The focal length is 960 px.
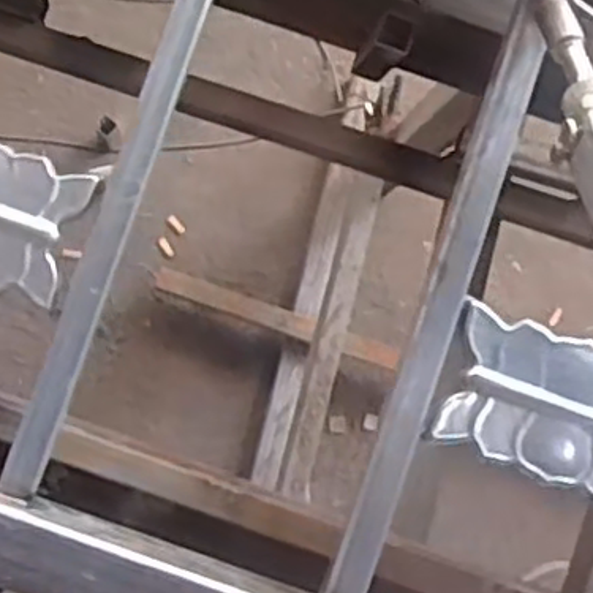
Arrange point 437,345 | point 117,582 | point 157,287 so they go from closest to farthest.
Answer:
point 117,582, point 437,345, point 157,287

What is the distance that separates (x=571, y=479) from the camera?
0.54 meters

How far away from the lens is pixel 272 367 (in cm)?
139.4

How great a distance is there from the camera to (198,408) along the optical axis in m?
1.39

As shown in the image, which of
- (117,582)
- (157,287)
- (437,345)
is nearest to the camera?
(117,582)

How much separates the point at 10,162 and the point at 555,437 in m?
0.33

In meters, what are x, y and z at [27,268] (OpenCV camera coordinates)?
(-0.147, -0.015, 0.510)

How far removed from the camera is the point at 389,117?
1.22m

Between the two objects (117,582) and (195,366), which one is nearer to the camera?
(117,582)

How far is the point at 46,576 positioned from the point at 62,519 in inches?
1.70

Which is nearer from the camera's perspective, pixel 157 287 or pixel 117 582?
pixel 117 582

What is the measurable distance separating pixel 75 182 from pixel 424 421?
228 millimetres

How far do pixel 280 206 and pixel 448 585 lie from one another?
0.97 meters

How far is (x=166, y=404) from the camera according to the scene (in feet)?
4.54

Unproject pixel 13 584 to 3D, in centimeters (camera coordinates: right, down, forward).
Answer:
(-14.5, 14.8, 47.9)

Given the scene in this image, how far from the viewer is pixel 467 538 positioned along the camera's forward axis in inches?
57.93

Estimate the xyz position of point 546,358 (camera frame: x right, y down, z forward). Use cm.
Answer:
(13.3, 3.3, 53.9)

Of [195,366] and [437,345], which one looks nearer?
[437,345]

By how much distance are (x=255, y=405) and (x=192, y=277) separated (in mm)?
209

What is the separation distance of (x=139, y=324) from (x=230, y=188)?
0.26 m

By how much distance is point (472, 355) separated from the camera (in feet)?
1.75

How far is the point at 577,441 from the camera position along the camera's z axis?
538 mm

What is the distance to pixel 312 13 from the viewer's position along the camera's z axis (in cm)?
60.8
